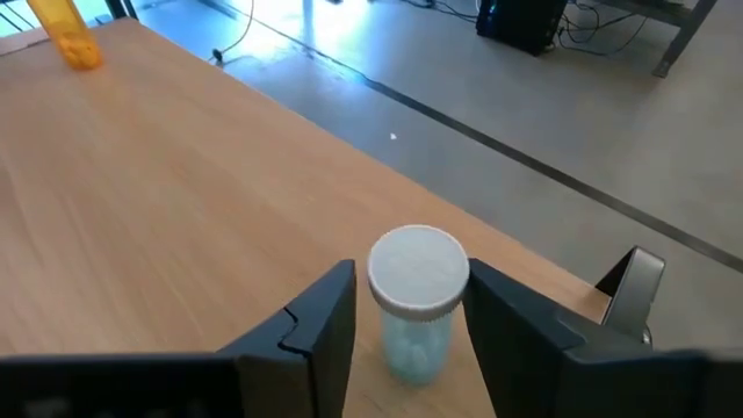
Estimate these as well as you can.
Input: If y grows downward from the top of the photo, does the orange bottle at column 81, row 38 have a bigger y than the pale bluish white-capped bottle at column 419, row 262?
[A] no
[B] yes
Output: A
Input: From the middle of the image, which direction, right or left, should a sideways sweep go so that it reaches the border having never met the orange bottle at column 81, row 38?
[A] right
[B] left
Output: A
Input: Should someone who says the orange bottle at column 81, row 38 appears left of the gripper in the wrist camera view be corrected?
[A] no
[B] yes
Output: A
Input: Imagine walking toward the camera from a point far beyond both objects along its line of sight. Which would you reach second, the orange bottle at column 81, row 38 or the pale bluish white-capped bottle at column 419, row 262?
[A] the orange bottle
[B] the pale bluish white-capped bottle
Output: B
Input: Reading the photo row by row from the top, which of the orange bottle at column 81, row 38 or the pale bluish white-capped bottle at column 419, row 262 would you reach first?
[A] the pale bluish white-capped bottle
[B] the orange bottle
Output: B
